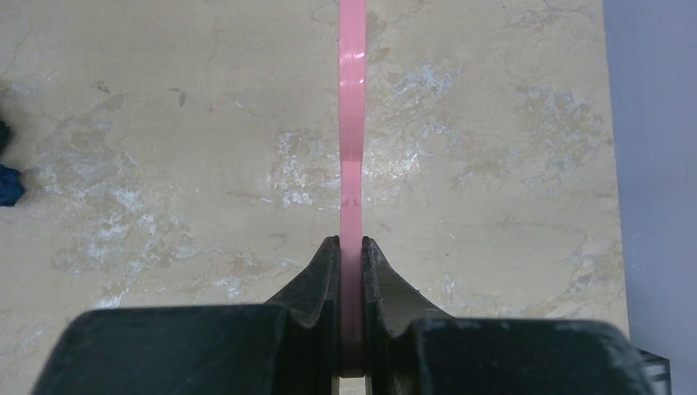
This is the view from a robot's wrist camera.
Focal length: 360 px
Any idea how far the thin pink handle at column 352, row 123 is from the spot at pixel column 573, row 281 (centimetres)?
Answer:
39.1 cm.
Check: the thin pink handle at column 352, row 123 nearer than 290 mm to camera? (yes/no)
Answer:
Yes.
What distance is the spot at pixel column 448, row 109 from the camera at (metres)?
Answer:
0.384 m.
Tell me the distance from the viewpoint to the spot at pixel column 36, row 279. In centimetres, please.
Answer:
32.5 cm.
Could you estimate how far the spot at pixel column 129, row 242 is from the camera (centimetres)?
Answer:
33.7 cm.
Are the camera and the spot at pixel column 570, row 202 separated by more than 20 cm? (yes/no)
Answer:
Yes.
